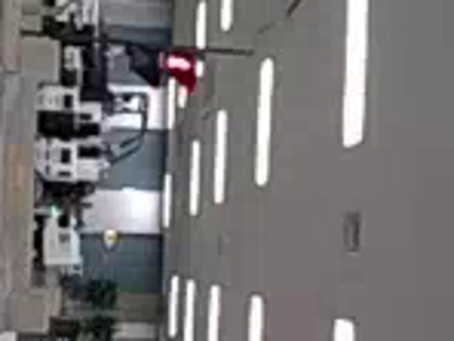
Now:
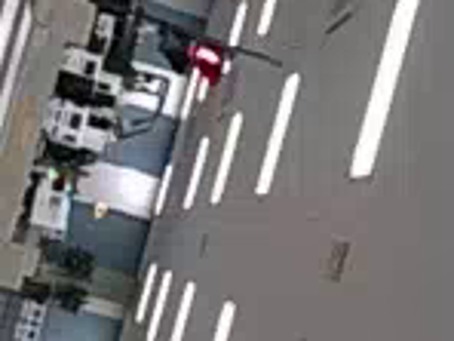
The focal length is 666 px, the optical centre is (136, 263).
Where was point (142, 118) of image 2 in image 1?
[130, 138]
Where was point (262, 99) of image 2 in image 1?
[241, 92]
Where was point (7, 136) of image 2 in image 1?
[3, 186]
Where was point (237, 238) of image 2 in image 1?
[249, 232]
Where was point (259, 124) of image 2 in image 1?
[243, 116]
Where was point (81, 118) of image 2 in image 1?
[70, 152]
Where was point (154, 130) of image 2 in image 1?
[144, 147]
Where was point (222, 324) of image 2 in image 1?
[253, 320]
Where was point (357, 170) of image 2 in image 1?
[349, 138]
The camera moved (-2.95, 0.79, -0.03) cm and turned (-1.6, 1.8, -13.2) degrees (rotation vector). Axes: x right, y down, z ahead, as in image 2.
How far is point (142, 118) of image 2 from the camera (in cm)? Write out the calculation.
Same point in image 1: (130, 138)
Lens distortion: small
Corrected for the turn = (130, 138) rotated by (1.6, -1.8, 13.2) degrees = (140, 118)
Parallax in x = 140 - 142 = -2 px, too small to triangulate
Estimated depth ≈ 1213.3 cm
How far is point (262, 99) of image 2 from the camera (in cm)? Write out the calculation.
Same point in image 1: (241, 92)
Lens distortion: small
Corrected for the turn = (241, 92) rotated by (1.6, -1.8, 13.2) degrees = (259, 99)
Parallax in x = 259 - 262 = -3 px, too small to triangulate
Estimated depth ≈ 760.4 cm
